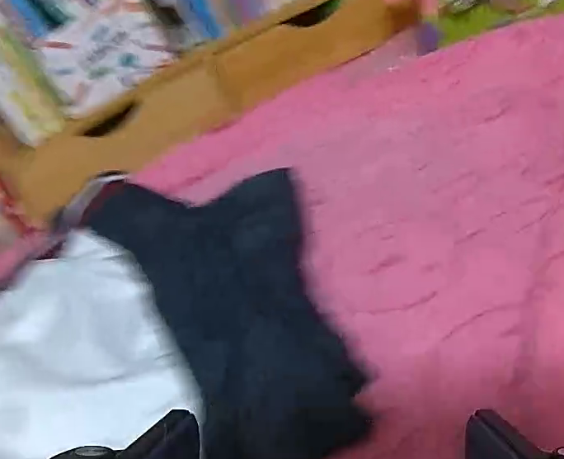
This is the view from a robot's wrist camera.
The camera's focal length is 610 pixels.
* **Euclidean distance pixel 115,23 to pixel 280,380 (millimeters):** 502
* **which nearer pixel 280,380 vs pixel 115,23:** pixel 280,380
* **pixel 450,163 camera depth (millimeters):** 324
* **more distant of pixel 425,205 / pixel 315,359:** pixel 425,205
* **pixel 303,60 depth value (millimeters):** 637
